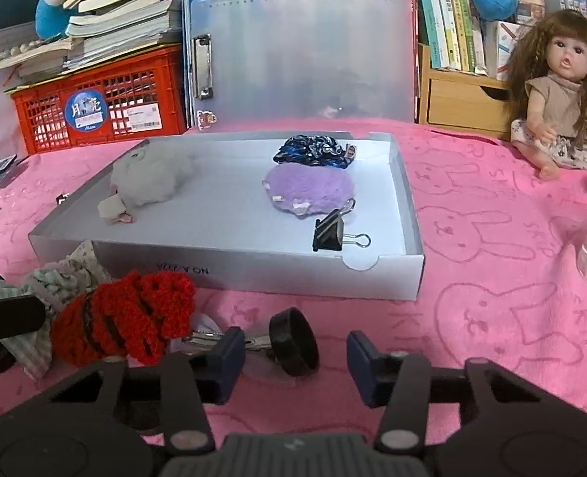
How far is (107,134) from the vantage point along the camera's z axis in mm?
557

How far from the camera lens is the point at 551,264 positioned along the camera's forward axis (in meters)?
0.233

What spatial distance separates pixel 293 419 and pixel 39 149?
2.396ft

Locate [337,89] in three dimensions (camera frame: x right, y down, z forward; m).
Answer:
(0.062, -0.214, 0.486)

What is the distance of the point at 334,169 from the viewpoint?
30.1 centimetres

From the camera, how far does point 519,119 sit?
41.9 cm

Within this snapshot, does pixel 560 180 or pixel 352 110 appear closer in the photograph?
pixel 560 180

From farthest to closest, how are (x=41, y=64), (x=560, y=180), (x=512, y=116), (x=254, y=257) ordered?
(x=41, y=64) → (x=512, y=116) → (x=560, y=180) → (x=254, y=257)

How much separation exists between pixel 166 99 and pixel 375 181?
0.363m

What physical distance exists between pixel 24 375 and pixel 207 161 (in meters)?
0.304

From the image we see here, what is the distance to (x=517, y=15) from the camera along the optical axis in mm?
393

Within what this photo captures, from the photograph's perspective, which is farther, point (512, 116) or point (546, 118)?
point (512, 116)

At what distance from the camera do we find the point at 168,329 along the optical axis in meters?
0.163

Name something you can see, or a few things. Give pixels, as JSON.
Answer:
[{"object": "black ring", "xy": [293, 339]}]

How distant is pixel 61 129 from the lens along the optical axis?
0.561 meters

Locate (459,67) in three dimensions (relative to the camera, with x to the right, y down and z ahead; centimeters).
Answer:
(27.3, -28.6, 50.2)

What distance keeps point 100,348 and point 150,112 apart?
1.538 feet

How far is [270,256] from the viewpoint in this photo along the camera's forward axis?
0.673 feet
